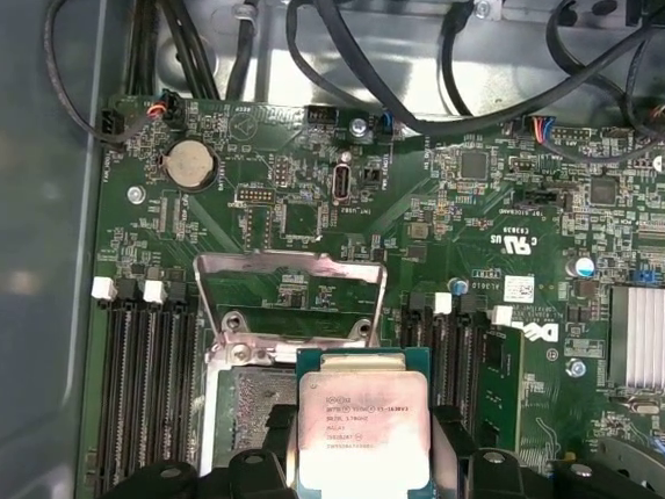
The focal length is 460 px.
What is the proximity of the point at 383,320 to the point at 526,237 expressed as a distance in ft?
0.24

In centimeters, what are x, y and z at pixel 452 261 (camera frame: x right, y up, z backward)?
(5.2, -0.5, -19.9)

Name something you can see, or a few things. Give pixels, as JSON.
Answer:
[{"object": "cpu cover", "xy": [289, 265]}]

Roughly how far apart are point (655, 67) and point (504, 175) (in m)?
0.10

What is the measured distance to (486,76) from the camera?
0.21 metres

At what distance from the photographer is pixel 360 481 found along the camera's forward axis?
5.85 inches

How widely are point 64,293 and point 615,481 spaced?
0.19 metres

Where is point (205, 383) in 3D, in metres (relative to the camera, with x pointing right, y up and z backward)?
(-0.054, -0.057, -0.196)

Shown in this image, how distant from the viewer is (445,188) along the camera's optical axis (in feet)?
0.66

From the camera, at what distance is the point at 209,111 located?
20.2 centimetres

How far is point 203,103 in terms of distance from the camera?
0.20 meters

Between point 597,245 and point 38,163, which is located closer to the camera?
point 38,163

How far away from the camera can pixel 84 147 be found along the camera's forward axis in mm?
191

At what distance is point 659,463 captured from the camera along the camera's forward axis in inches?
5.71

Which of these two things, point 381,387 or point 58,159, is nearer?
point 381,387

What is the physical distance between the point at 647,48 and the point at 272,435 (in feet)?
0.78

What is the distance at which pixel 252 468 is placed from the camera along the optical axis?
107mm
